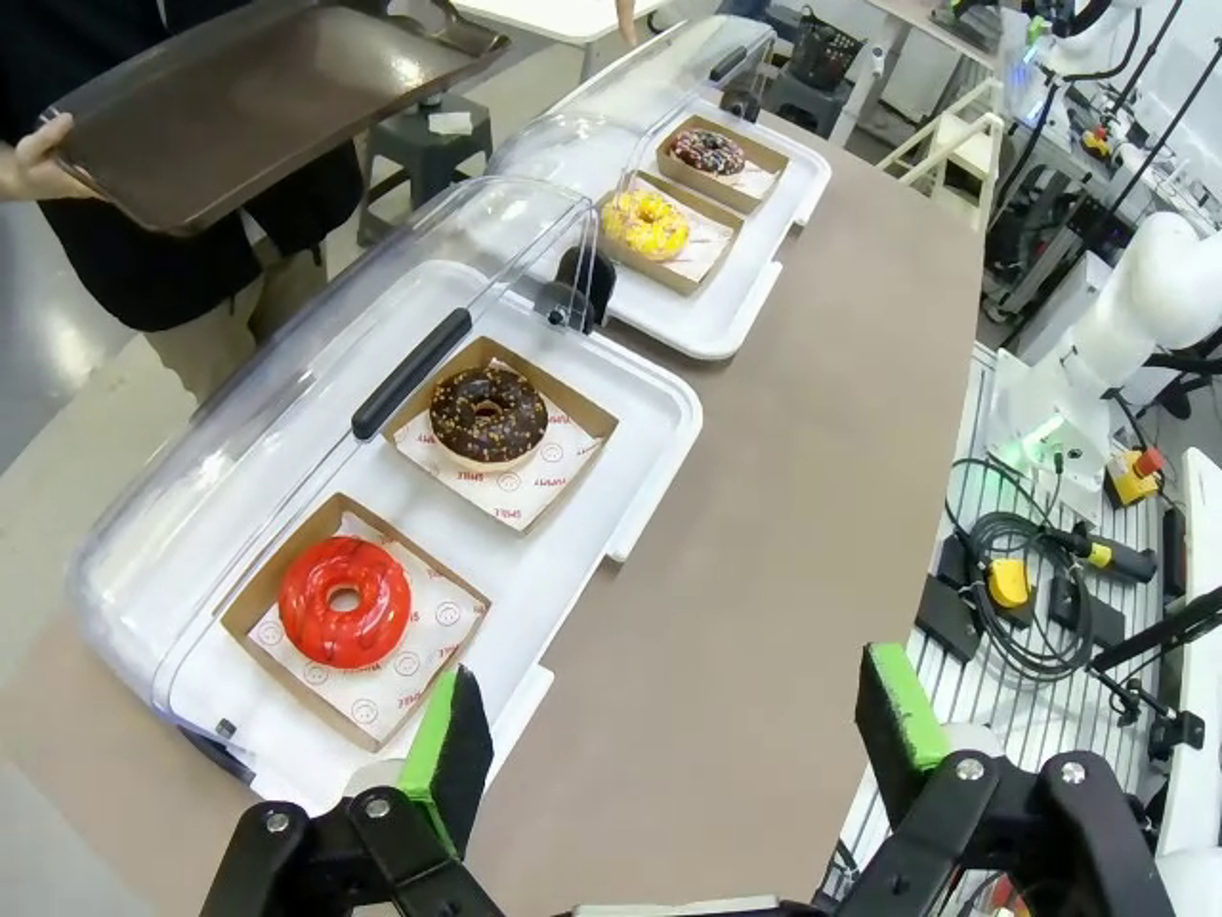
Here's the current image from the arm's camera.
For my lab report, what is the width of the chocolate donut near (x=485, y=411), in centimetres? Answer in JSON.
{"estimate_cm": 9.1}

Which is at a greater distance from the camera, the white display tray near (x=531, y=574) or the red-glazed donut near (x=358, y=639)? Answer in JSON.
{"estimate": "white display tray"}

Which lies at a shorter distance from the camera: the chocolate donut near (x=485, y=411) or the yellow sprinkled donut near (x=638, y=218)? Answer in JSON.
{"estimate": "chocolate donut"}

